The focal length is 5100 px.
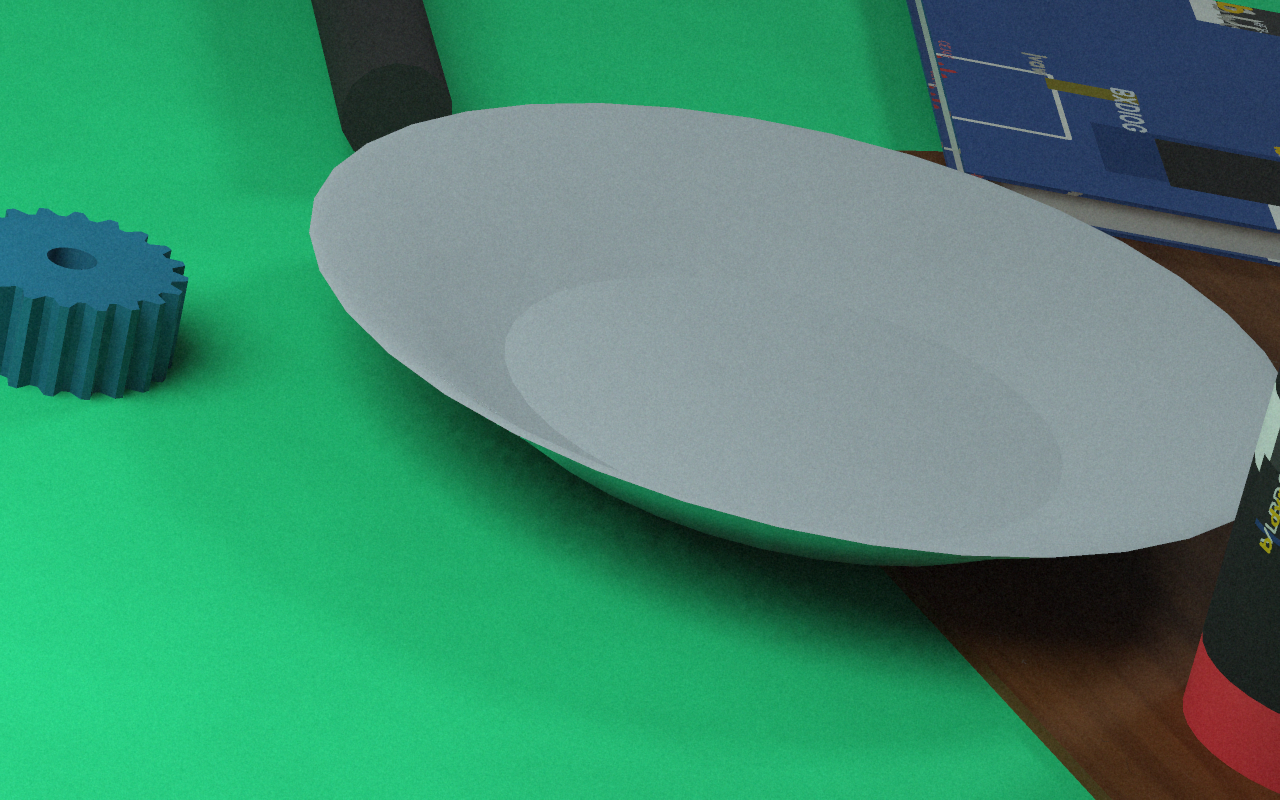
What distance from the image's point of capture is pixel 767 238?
1105 mm

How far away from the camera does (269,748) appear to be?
882 mm

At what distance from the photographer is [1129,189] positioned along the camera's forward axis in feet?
3.87

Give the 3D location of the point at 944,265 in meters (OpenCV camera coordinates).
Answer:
(0.066, -0.029, 1.105)

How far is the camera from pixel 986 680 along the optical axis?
96.4 cm

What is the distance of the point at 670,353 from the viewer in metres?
1.05

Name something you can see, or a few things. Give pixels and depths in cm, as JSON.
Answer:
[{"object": "plate", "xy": [796, 334], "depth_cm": 107.5}]

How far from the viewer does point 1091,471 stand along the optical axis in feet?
3.41

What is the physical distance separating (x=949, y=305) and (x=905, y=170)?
0.04 m

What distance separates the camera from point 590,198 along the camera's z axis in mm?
1095

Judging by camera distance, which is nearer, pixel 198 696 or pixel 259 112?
pixel 198 696

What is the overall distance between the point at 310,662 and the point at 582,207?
8.07 inches

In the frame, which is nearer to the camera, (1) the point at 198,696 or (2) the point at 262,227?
(1) the point at 198,696

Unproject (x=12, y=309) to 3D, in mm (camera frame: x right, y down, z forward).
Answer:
(-121, -18, 986)

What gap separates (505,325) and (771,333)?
0.06m

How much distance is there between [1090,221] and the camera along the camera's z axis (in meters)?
1.18

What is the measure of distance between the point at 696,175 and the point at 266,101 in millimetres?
105

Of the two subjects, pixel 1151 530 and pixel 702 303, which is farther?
pixel 702 303
